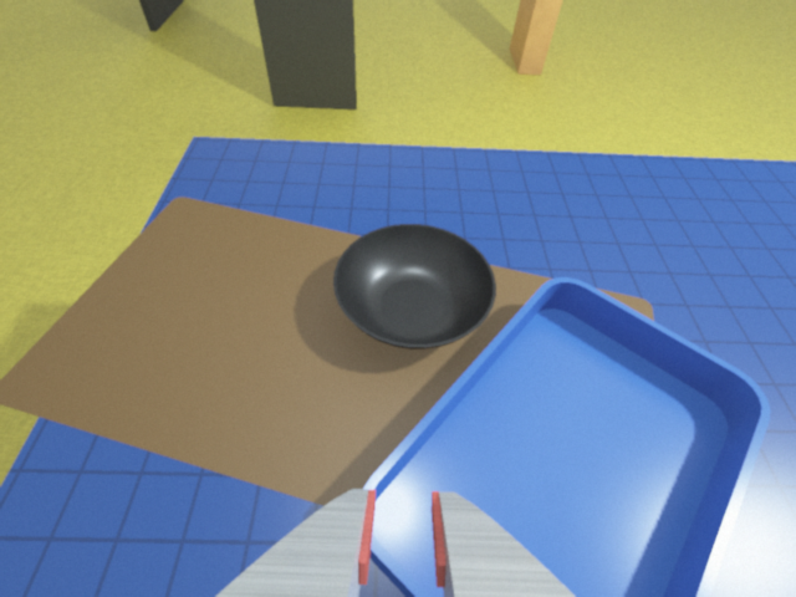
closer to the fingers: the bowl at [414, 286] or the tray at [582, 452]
The tray.
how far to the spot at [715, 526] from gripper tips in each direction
Right by 219 millimeters, down by 124 millimeters and forward by 143 millimeters.
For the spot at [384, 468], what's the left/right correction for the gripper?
Left by 16 millimeters.
